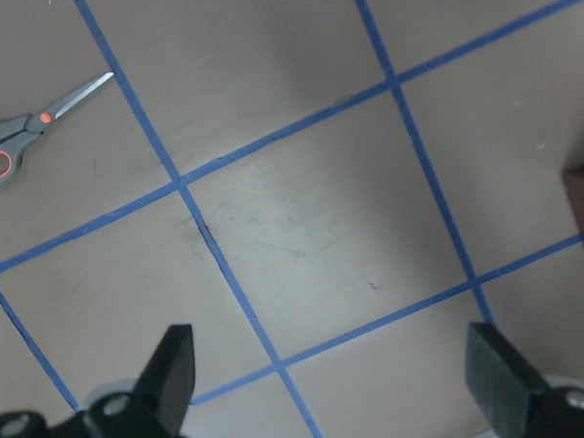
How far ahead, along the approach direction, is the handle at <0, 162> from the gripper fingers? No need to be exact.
Around 287 millimetres.

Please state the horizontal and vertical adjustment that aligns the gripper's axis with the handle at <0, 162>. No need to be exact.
299 millimetres left, then 71 millimetres up.

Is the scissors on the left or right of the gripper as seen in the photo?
Left.

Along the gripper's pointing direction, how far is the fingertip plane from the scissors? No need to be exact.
Around 287 millimetres.

